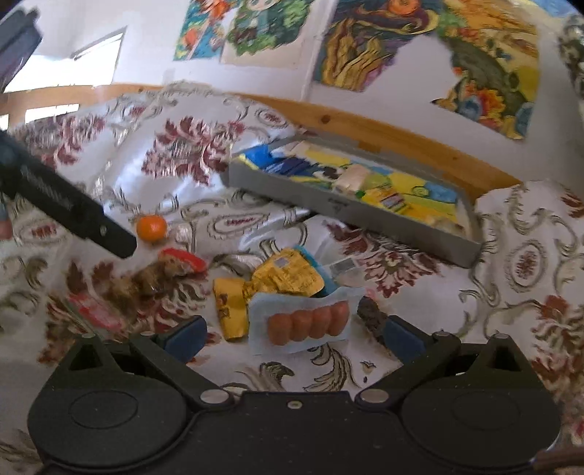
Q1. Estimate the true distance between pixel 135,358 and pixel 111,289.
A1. 0.181 m

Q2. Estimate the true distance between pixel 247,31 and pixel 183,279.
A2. 0.743 m

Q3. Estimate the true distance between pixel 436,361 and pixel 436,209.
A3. 0.417 m

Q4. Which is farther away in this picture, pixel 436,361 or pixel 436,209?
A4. pixel 436,209

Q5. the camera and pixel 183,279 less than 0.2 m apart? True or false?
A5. false

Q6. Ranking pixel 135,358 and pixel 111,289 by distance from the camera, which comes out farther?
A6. pixel 111,289

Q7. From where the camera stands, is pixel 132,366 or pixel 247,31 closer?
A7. pixel 132,366

